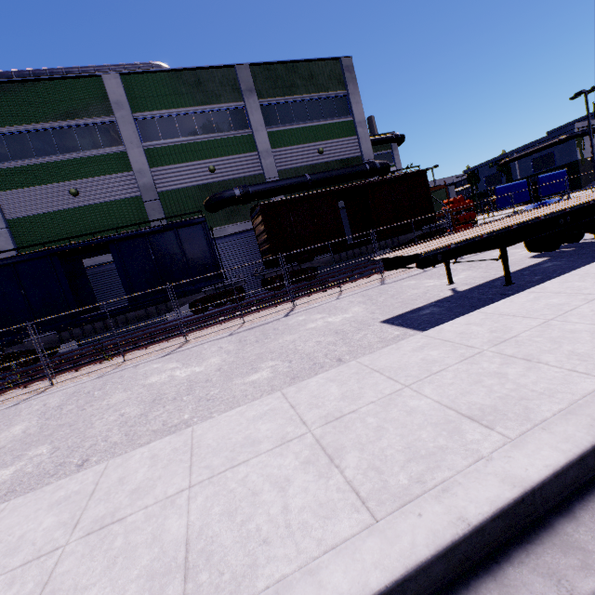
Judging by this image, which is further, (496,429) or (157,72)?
(157,72)

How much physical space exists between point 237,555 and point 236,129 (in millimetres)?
22742

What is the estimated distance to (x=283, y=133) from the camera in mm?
21062

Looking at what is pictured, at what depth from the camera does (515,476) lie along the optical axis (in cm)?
197

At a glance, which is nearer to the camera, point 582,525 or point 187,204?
point 582,525

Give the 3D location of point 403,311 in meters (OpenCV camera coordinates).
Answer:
(2.96, 0.40, 8.27)

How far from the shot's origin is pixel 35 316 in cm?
1289

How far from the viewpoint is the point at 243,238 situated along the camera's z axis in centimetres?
2077

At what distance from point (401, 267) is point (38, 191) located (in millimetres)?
20209

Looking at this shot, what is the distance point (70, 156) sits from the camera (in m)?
17.2

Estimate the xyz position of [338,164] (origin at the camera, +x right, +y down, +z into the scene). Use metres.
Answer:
(3.13, -10.08, 22.48)

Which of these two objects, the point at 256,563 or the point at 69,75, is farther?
the point at 69,75

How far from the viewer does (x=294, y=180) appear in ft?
65.1

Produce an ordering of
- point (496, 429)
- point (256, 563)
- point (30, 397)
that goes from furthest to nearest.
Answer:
point (30, 397)
point (496, 429)
point (256, 563)

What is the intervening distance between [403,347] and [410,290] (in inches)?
245

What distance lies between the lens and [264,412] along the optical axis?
12.5 ft

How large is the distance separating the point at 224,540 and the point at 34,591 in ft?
4.61

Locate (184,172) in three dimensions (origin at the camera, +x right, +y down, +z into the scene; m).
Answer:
(-7.28, -8.06, 19.17)

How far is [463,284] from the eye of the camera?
31.2 ft

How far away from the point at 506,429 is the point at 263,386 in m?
4.19

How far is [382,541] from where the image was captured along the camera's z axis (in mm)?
1789

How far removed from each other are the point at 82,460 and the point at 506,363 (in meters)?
6.35

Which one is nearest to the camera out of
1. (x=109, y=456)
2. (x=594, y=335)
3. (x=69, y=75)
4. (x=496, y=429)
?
(x=496, y=429)
